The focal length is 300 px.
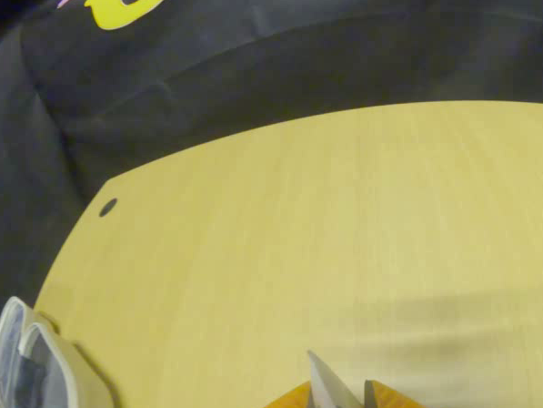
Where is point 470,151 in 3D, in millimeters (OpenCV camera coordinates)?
(231, -85, 288)

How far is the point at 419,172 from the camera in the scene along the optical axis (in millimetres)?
292

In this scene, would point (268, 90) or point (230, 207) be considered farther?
point (268, 90)

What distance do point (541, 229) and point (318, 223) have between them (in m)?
0.222

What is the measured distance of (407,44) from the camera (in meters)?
0.474

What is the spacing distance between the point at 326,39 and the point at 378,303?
0.582 metres

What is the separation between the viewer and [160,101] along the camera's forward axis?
717mm

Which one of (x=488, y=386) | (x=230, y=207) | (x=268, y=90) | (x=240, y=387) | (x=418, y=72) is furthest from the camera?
(x=268, y=90)

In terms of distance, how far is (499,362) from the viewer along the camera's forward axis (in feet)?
0.398

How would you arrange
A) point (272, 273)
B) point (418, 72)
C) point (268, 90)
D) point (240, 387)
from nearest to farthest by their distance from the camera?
point (240, 387)
point (272, 273)
point (418, 72)
point (268, 90)

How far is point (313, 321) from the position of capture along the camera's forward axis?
211mm

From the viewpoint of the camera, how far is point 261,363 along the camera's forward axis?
0.652ft

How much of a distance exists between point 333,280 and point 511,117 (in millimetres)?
387

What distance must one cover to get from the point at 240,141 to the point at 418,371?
47.7cm

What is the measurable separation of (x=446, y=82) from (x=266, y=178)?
464mm

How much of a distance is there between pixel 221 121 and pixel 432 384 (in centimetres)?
73.6

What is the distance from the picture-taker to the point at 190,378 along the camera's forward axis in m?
0.210

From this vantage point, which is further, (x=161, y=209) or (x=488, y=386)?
(x=161, y=209)

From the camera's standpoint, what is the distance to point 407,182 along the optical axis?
286 mm

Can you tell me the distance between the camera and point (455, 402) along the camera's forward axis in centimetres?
11.6

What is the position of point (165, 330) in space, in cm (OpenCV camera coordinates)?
(-11.7, 13.8, 26.3)

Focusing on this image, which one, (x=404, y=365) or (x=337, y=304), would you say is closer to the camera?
(x=404, y=365)

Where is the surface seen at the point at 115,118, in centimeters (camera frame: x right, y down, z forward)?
(-50.7, -32.6, 79.2)
